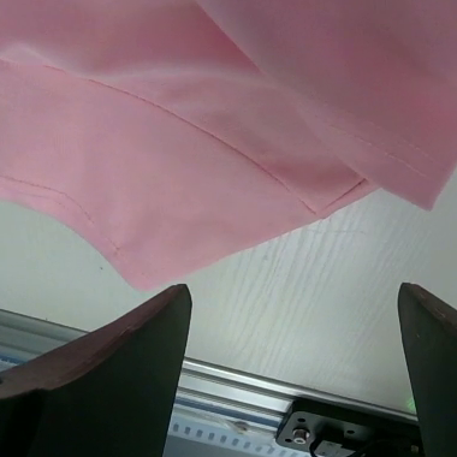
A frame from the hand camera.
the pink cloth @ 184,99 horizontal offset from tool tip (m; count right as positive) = -0.046
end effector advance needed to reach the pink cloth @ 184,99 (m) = 0.087
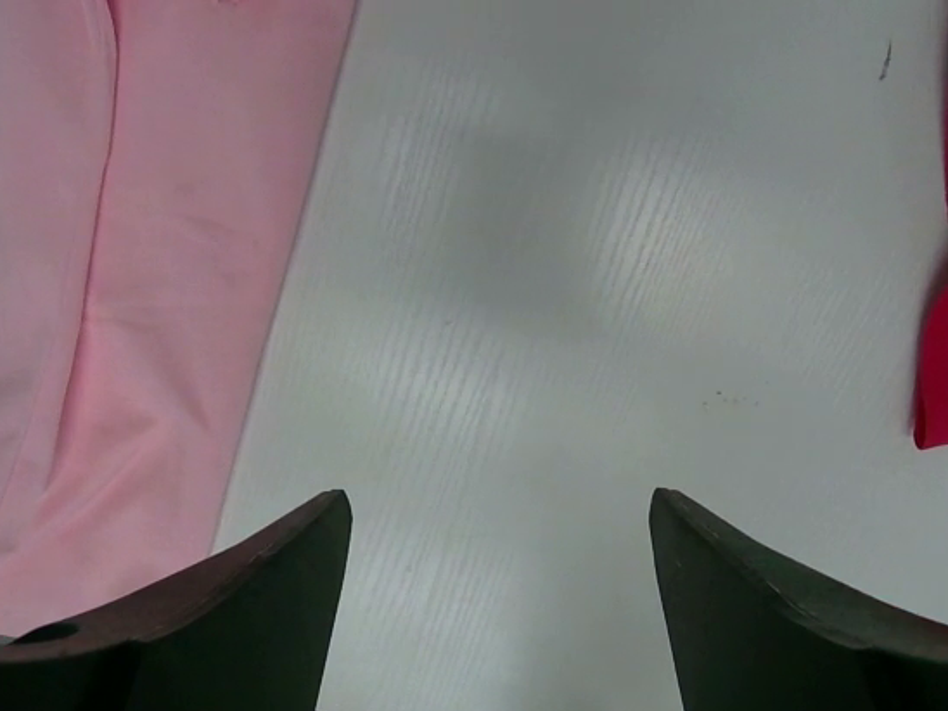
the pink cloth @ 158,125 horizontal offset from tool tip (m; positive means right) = -0.137
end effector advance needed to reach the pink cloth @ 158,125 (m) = 0.181
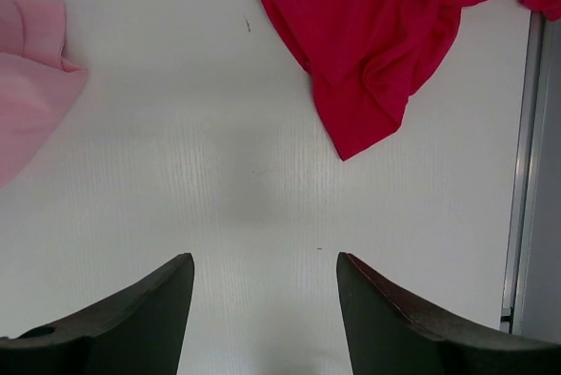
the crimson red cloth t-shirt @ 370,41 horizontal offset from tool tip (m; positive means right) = 0.098
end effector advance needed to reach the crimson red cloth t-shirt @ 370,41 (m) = 0.264
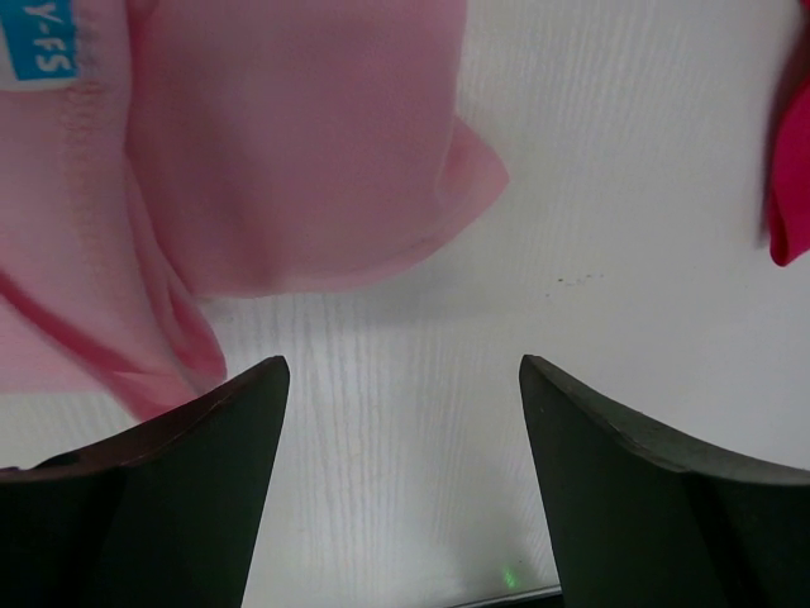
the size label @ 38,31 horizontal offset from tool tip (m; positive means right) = -0.072
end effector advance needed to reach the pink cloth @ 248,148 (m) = 0.038
